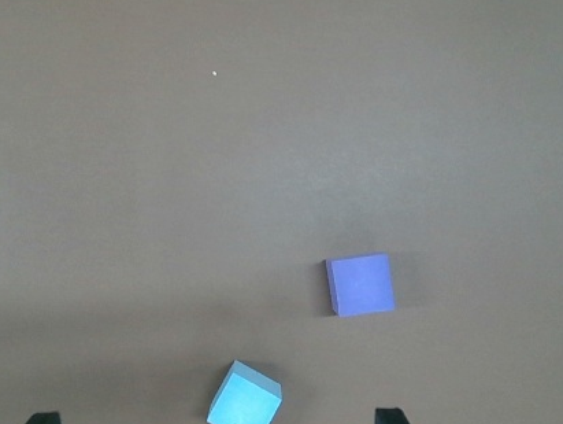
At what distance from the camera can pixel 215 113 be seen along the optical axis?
62.1 centimetres

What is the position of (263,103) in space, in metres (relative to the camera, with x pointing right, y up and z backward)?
(-0.022, 0.126, -0.624)

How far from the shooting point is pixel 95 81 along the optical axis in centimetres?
61.7

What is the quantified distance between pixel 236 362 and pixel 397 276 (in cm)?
21.1

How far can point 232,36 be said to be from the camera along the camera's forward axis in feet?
2.051

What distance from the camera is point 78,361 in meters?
0.604

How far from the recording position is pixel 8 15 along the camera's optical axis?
617mm

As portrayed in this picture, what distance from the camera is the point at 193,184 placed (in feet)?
2.025

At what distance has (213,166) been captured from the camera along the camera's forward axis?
24.36 inches

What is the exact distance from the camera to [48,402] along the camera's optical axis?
1.971 ft

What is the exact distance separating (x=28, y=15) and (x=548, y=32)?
0.614m

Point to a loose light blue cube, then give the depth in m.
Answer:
(244,402), 0.552 m

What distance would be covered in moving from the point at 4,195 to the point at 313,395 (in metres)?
0.432

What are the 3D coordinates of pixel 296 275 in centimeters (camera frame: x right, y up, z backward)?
(1.7, -7.3, -61.7)

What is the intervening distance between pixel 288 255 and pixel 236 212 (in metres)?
0.079
